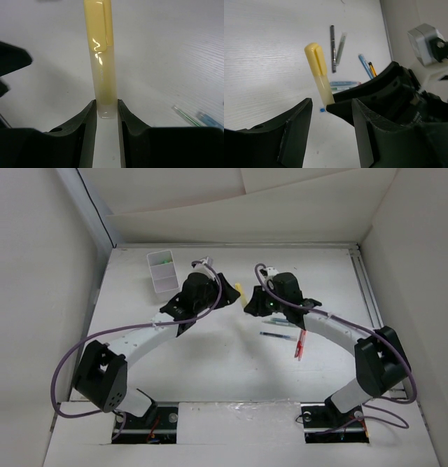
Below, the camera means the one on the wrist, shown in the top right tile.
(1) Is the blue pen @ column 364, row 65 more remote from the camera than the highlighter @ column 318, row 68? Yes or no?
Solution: yes
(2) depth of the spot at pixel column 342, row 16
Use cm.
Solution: ~44.5 cm
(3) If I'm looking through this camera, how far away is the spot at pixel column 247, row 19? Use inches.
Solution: ~10.4 in
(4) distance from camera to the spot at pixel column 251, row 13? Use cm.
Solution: ~27.0 cm
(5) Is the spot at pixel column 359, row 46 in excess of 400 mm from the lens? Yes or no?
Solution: yes
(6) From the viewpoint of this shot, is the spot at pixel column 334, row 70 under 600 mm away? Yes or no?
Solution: yes
